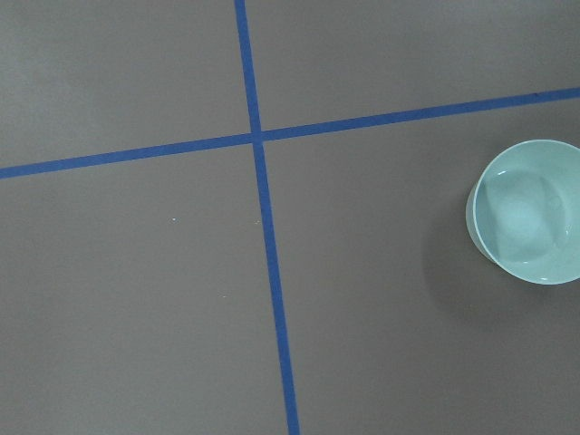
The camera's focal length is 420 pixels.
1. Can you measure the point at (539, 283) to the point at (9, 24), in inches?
21.7
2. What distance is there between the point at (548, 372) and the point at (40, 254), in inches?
18.9
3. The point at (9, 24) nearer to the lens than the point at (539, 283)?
No.
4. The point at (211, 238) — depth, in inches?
15.5
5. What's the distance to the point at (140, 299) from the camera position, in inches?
15.4
